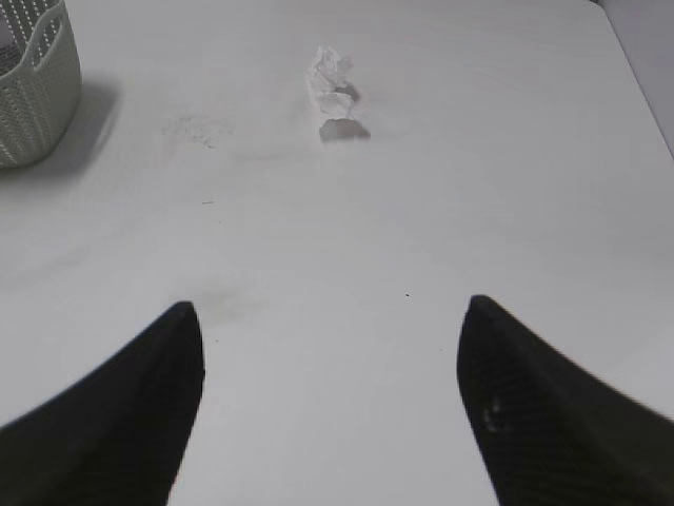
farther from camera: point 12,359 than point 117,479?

yes

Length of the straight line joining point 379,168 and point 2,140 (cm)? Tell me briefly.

Somewhere around 29.4 centimeters.

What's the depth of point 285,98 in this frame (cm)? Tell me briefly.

Roughly 49.7 centimeters from the viewpoint.

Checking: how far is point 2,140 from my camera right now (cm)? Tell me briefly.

It's about 39.4 centimeters away.

